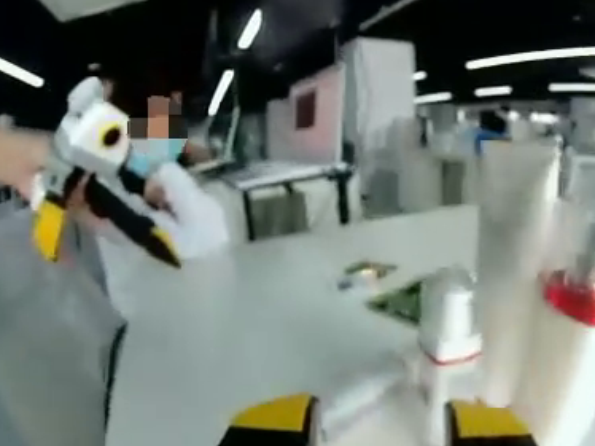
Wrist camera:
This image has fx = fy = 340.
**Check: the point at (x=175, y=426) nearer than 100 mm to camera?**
no

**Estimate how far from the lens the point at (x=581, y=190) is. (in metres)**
Roughly 1.24 m from the viewpoint.

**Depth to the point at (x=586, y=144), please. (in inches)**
Around 128 in.

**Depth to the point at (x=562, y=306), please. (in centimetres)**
The depth is 10 cm.

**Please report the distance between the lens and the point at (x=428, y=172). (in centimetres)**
The depth is 349 cm.

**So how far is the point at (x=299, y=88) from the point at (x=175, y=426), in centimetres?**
About 94 cm apart.

